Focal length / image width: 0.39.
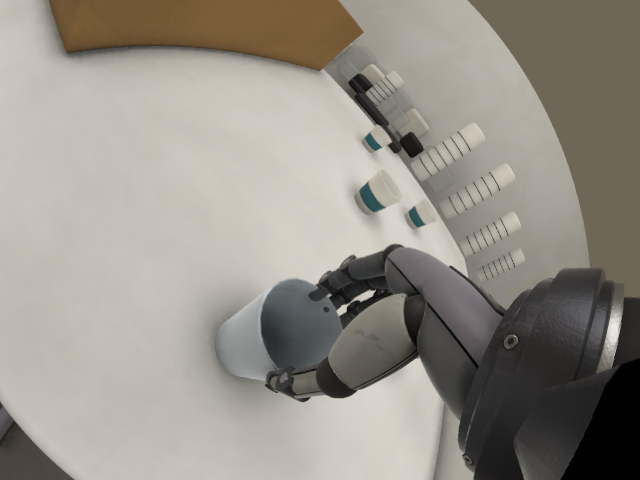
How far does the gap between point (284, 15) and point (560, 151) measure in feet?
6.044

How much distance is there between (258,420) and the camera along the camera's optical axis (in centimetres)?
16.3

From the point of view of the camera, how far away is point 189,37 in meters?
0.294

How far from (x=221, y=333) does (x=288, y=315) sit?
0.054 metres

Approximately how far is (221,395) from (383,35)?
179.3cm

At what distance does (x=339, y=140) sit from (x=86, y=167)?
54.7 cm

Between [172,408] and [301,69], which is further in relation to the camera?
[301,69]

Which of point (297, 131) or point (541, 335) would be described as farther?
point (297, 131)

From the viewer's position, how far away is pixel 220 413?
146mm

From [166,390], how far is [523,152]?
6.329 feet

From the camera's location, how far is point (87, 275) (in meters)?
0.121

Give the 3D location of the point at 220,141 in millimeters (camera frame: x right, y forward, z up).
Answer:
(-127, 283, 126)

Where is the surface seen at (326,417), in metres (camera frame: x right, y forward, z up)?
(0.007, 0.207, -0.179)

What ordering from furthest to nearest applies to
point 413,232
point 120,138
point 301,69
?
point 301,69 > point 413,232 > point 120,138

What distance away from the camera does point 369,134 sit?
0.704m

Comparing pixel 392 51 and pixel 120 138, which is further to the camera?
pixel 392 51

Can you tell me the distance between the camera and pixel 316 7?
1.421 feet

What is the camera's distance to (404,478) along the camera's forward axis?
0.220m

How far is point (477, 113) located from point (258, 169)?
61.67 inches

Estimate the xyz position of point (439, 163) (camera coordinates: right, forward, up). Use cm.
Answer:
(60.1, 111.2, 38.5)

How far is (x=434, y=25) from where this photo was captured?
3.306 ft

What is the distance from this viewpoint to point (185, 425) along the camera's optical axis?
0.123 metres

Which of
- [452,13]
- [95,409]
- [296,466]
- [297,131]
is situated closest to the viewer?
[95,409]
